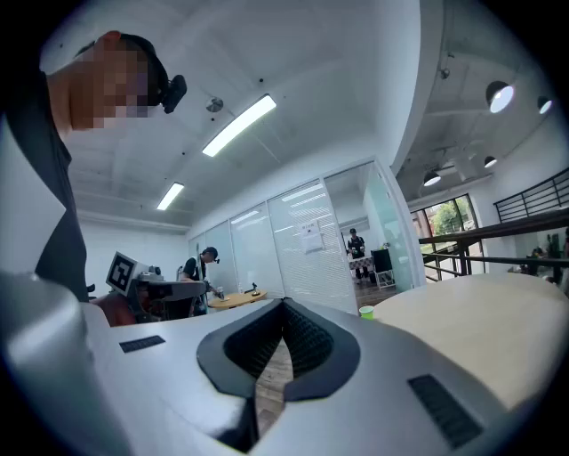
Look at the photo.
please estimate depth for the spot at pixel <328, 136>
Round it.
Close to 2.1 m.
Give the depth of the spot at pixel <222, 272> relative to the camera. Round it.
I'd estimate 2.9 m.
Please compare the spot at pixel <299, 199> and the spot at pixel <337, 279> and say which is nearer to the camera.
That would be the spot at pixel <337, 279>.
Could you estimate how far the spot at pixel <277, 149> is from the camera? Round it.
It's roughly 2.6 m from the lens.
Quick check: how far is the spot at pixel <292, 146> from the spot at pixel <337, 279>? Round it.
About 2.5 m.
